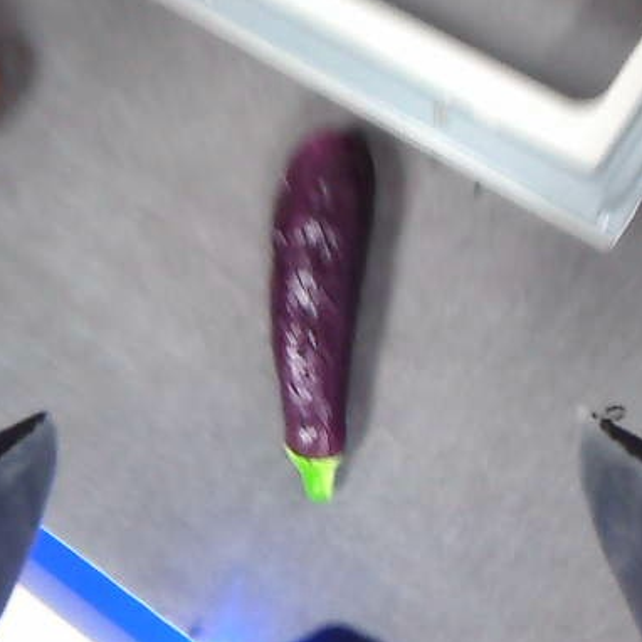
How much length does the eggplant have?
Looks like 0.149 m.
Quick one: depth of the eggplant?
Around 0.320 m.
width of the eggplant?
Something like 0.037 m.
